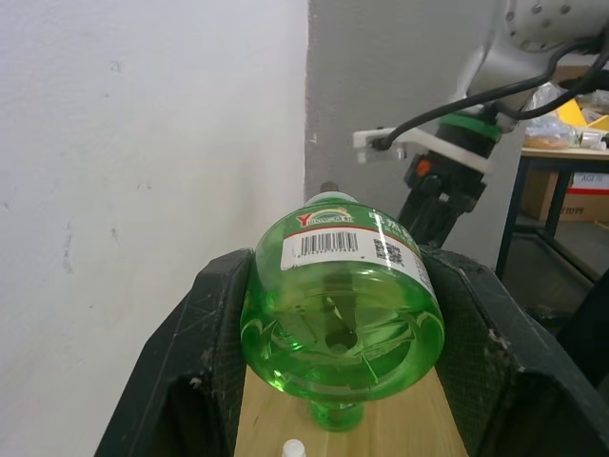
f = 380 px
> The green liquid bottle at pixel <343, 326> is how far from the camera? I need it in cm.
The green liquid bottle at pixel <343, 326> sits about 7.6cm away.
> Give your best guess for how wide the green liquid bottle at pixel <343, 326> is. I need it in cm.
That'd be about 4.4cm.
